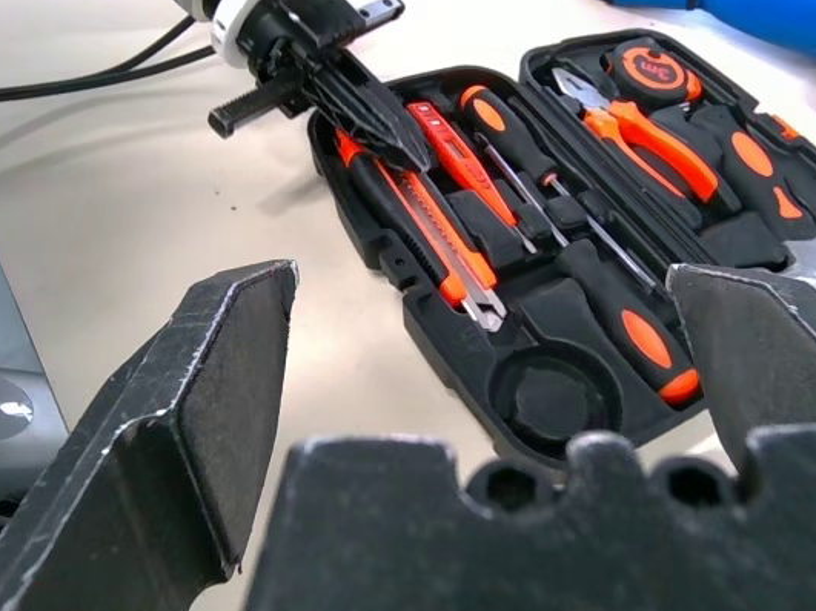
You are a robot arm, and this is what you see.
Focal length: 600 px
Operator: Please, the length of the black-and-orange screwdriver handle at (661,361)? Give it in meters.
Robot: 0.092 meters
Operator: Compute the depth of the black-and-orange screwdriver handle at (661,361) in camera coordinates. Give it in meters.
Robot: 0.271 meters
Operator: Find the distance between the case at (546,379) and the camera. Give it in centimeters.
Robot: 26.6 centimeters
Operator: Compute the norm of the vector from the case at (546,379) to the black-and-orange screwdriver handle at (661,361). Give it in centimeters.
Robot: 5.4 centimeters
